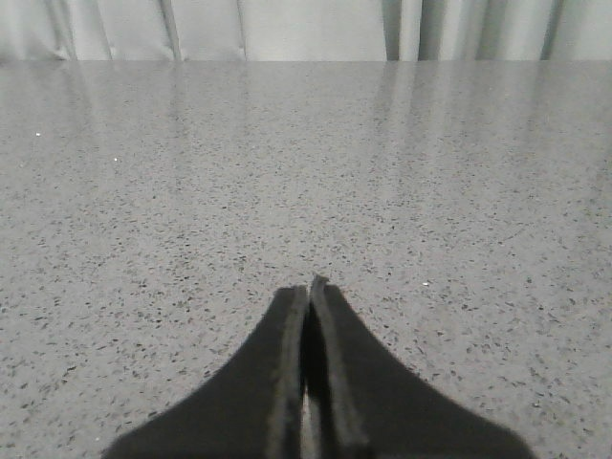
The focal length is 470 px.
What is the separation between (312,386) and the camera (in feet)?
0.335

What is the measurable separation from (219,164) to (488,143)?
0.215 m

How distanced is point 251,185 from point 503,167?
0.183 metres

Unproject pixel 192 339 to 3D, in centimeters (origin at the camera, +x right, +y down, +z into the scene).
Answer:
(-4.7, 5.4, 19.5)

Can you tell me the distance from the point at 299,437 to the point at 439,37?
2.223 feet

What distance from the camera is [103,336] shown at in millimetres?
197

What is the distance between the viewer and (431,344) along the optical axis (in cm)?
19.2

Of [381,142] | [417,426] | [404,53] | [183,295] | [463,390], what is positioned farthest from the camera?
[404,53]

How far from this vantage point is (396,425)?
63mm

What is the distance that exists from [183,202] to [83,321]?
0.357 ft

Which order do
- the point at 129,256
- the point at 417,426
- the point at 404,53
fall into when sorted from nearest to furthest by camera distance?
the point at 417,426 < the point at 129,256 < the point at 404,53

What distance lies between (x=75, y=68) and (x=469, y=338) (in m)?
0.603

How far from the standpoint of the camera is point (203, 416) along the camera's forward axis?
0.212 feet

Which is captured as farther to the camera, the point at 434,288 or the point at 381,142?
the point at 381,142

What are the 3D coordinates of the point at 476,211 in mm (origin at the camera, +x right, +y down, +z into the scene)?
(103, 2, 286)

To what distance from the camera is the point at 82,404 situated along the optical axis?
0.550 feet

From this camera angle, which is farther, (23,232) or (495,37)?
(495,37)

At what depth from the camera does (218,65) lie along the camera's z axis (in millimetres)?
629

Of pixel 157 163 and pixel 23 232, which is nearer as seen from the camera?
pixel 23 232

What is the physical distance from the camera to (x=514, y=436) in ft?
0.202

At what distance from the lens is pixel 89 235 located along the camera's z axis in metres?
0.264

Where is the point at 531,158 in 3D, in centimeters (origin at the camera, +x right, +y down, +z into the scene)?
(16.9, -3.8, 35.6)

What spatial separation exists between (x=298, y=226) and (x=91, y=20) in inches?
20.48
